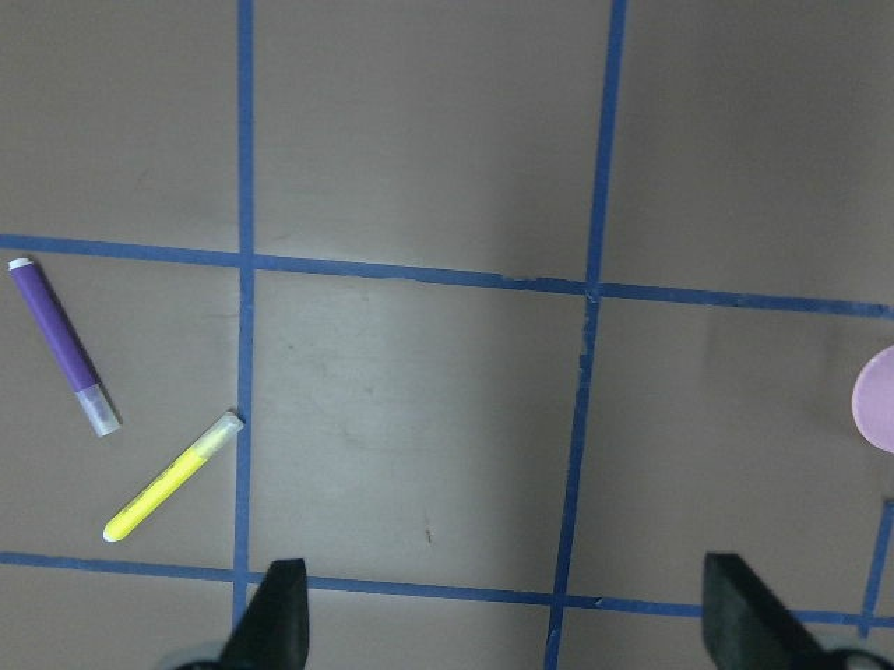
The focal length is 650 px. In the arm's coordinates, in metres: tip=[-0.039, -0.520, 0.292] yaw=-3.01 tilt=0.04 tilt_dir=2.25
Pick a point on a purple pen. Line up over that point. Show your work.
Purple pen: at (25, 272)
Going straight down, the gripper lands at: (463, 356)
Error right in the image ≈ -0.295 m
Error up in the image ≈ 0.066 m
Image right, in the arm's axes = (cos(yaw), sin(yaw)) = (cos(-3.01), sin(-3.01)) = (-0.991, -0.131)
Image up, in the arm's axes = (-sin(yaw), cos(yaw)) = (0.131, -0.991)
Move = error right * image right + error up * image up = -0.295 * (-0.991, -0.131) + 0.066 * (0.131, -0.991) = (0.301, -0.027) m
New position = tip + move = (-0.039, -0.520) + (0.301, -0.027) = (0.262, -0.547) m
Length of the move = sqrt(0.301^2 + (-0.027)^2) = 0.302 m
Lined up before the move (within 0.02 m)? 0.302 >= 0.02, so no
